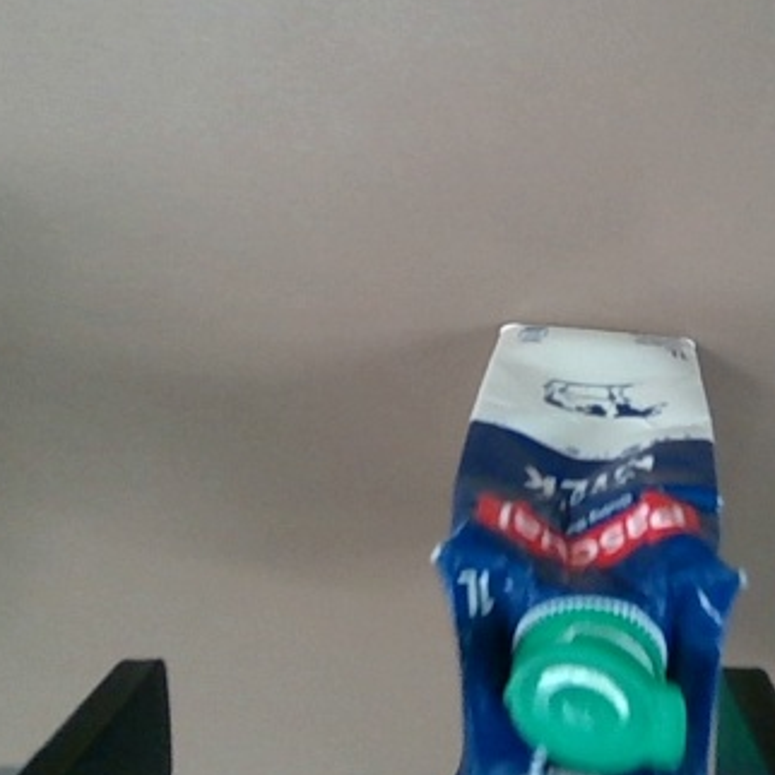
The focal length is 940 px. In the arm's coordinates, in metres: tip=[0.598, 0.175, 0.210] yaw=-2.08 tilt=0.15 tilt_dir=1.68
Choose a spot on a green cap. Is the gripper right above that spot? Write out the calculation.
Green cap: pixel (590, 696)
Going straight down, the gripper lands at: (464, 650)
Gap right in the picture: about 0.024 m
Gap up in the picture: about 0.000 m
Picture right, in the arm's axes = (cos(yaw), sin(yaw)) = (cos(-2.08), sin(-2.08)) = (-0.487, -0.873)
Picture up, in the arm's axes = (-sin(yaw), cos(yaw)) = (0.873, -0.487)
Move = gap right * picture right + gap up * picture up = 0.024 * (-0.487, -0.873) + 0.000 * (0.873, -0.487) = (-0.012, -0.021) m
Target = tip + move = (0.598, 0.175) + (-0.012, -0.021) = (0.586, 0.154) m
Length of the move = sqrt((-0.012)^2 + (-0.021)^2) = 0.024 m
Lined up (within 0.02 m)? 0.024 >= 0.02, so no
